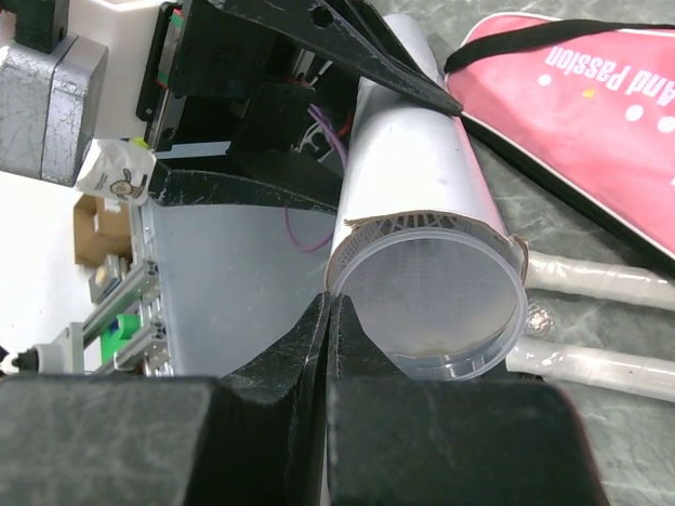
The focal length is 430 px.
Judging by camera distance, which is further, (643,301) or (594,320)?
(594,320)

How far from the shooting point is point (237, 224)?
62.2 cm

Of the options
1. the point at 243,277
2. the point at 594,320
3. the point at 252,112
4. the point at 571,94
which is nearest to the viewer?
the point at 252,112

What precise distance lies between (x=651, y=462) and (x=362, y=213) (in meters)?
0.285

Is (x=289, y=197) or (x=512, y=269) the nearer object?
(x=512, y=269)

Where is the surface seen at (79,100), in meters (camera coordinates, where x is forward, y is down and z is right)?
(0.129, -0.046, -0.078)

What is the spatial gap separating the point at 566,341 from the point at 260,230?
39.9cm

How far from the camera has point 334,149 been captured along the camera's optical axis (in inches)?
20.20

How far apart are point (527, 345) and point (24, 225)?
102.82 inches

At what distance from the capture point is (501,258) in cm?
13.7

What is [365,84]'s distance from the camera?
0.259 metres

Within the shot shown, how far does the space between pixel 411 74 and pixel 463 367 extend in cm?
13.2

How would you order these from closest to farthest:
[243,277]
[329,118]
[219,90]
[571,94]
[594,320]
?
[219,90], [594,320], [571,94], [329,118], [243,277]

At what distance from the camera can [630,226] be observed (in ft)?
0.917

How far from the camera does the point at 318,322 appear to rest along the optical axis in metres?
0.113

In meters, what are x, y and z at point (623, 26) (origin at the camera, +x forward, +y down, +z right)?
(0.318, -0.175, 0.221)

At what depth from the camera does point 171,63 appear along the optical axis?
167 mm

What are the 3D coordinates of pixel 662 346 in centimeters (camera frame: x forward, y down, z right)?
(28.2, 6.4, 22.2)

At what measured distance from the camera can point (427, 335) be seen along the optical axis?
6.50 inches

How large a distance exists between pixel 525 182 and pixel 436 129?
21.7 centimetres

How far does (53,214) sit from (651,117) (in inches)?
106.87

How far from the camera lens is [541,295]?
33.9cm

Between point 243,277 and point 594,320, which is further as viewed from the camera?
point 243,277
